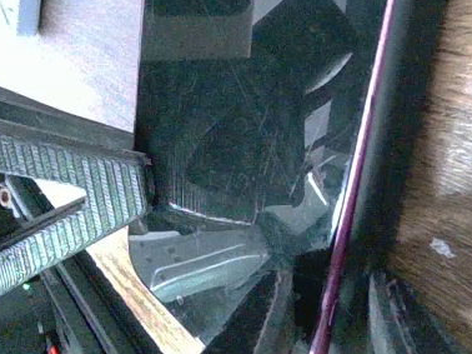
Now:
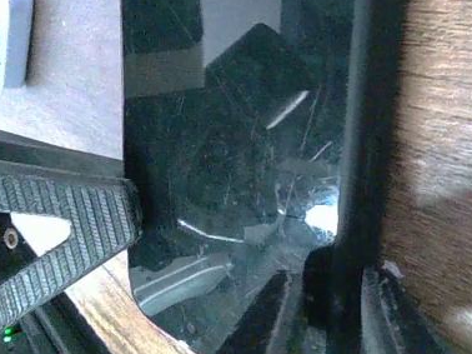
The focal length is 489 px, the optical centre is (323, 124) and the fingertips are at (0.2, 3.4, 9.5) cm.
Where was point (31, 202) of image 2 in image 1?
[49, 169]
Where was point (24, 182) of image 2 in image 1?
[42, 149]
